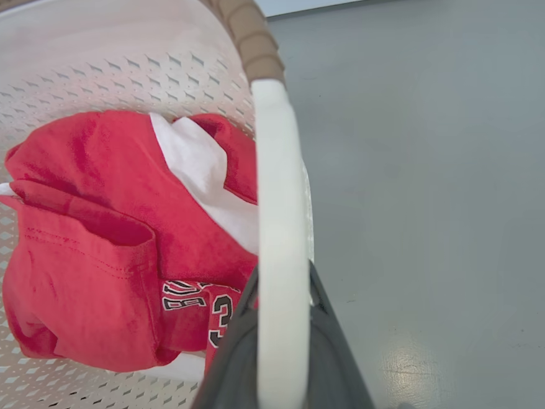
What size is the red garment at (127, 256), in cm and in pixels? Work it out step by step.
True size ≈ 15.5 cm
Edge pixels: (118, 111), (135, 369)
Size in the image = sqrt((135 - 118)^2 + (369 - 111)^2) = 259 px
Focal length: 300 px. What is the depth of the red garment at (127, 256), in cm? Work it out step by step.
Depth = focal length * true size / size in the image = 300 * 15.5 / 259 = 18.0 cm
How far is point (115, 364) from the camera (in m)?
0.181
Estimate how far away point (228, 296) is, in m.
0.173
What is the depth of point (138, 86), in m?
0.156
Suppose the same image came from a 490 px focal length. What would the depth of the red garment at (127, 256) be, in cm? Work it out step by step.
Depth = focal length * true size / size in the image = 490 * 15.5 / 259 = 29.3 cm
